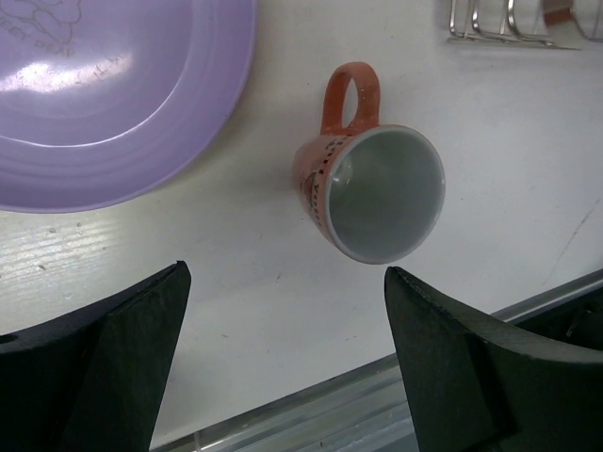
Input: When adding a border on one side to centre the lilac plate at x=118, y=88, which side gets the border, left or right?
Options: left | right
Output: left
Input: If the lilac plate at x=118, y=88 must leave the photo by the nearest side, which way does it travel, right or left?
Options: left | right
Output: left
